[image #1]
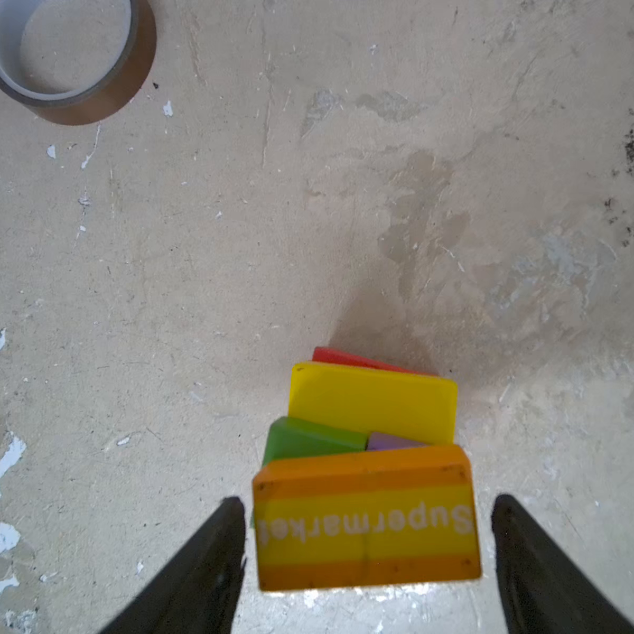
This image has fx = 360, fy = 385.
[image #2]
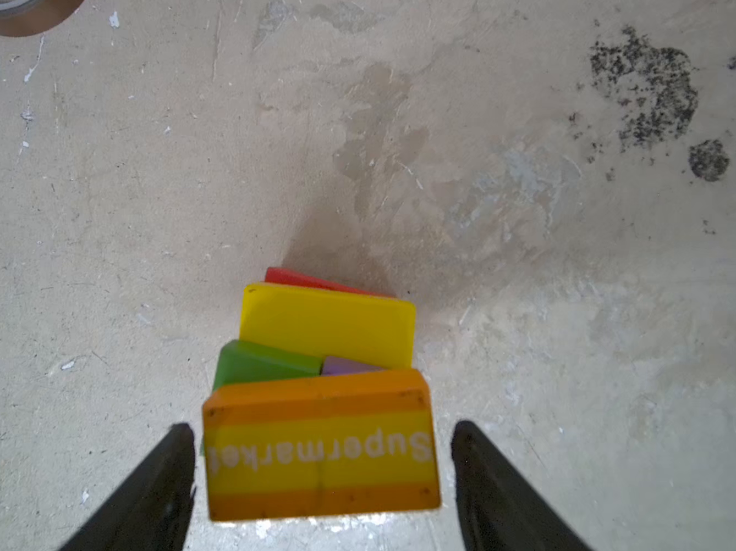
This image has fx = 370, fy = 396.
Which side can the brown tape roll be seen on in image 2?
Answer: Left
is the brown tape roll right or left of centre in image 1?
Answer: Left
